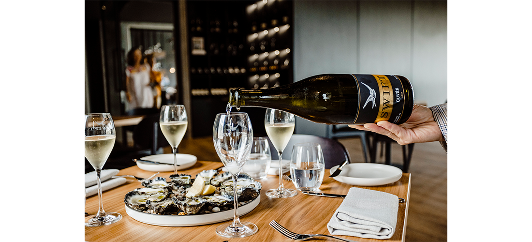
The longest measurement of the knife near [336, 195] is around 8.1 in.
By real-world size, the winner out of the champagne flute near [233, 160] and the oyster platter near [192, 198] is the oyster platter.
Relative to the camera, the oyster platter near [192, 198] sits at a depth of 28.0 in.
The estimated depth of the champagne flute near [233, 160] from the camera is 26.9 in.
